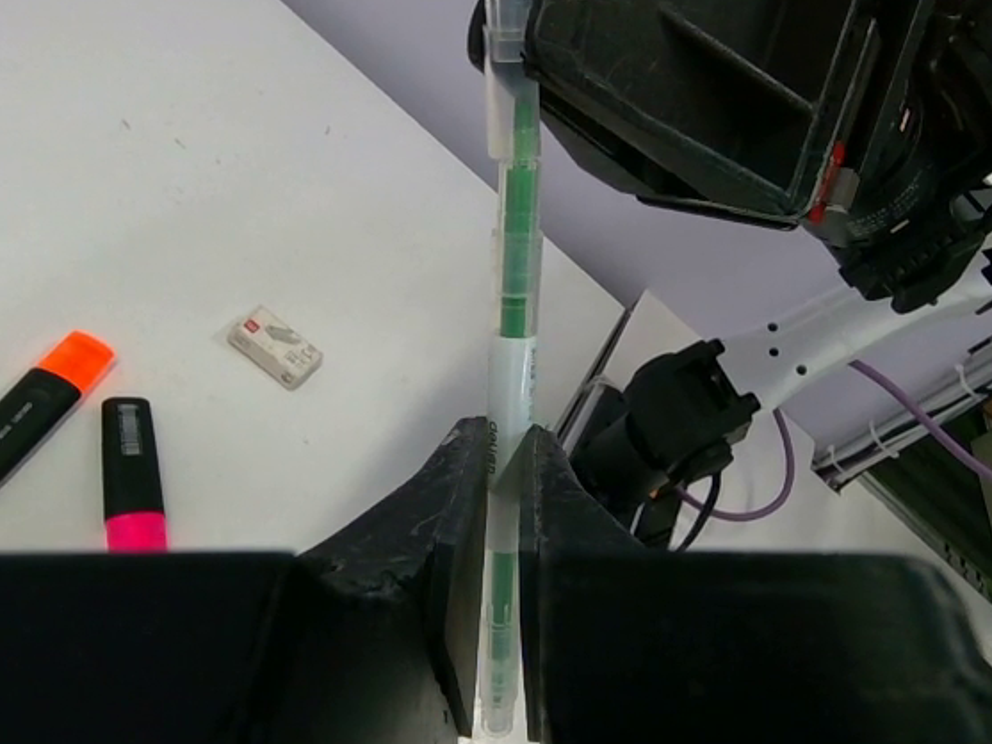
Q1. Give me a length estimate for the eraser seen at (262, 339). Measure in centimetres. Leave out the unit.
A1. 6

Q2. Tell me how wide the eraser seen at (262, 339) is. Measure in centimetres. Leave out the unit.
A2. 3

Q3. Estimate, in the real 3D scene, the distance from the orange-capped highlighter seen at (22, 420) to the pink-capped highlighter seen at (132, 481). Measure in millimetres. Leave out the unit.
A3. 59

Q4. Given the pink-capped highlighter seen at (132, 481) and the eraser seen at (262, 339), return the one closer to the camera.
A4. pink-capped highlighter

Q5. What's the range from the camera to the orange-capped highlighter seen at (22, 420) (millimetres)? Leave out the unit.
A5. 343

